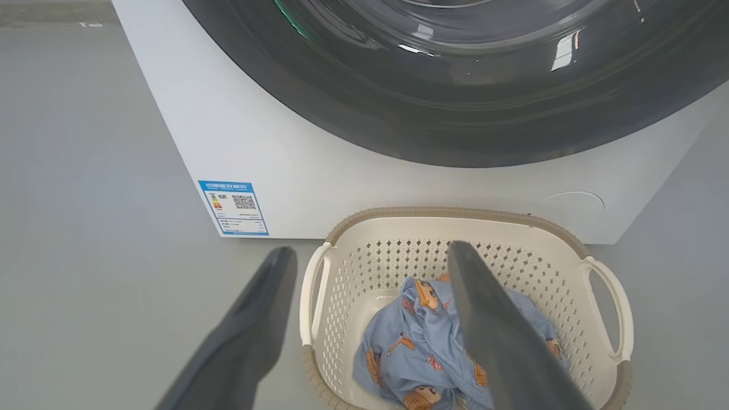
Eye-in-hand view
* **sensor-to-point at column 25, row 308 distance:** 20 inches
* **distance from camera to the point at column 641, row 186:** 18 inches
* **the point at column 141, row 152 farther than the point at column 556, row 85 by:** 16 inches
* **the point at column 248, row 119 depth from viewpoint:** 16 inches
